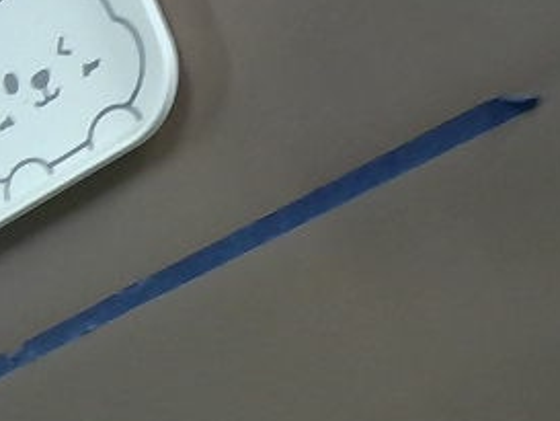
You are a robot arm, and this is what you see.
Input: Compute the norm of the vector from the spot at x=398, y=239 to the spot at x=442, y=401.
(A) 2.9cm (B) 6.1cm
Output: (B)
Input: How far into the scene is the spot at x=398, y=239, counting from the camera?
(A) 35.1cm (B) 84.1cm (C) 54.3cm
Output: (A)
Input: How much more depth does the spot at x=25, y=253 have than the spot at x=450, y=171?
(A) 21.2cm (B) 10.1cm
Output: (B)
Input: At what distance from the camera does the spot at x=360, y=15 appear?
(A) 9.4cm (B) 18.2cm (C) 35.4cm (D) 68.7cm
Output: (C)
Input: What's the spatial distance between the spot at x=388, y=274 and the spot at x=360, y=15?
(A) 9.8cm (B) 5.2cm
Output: (A)
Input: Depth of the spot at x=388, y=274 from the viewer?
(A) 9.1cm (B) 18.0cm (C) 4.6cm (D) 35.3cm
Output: (D)
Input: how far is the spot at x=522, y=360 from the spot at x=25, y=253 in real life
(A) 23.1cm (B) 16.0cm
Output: (A)
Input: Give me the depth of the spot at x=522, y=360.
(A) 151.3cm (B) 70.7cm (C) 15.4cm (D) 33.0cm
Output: (D)
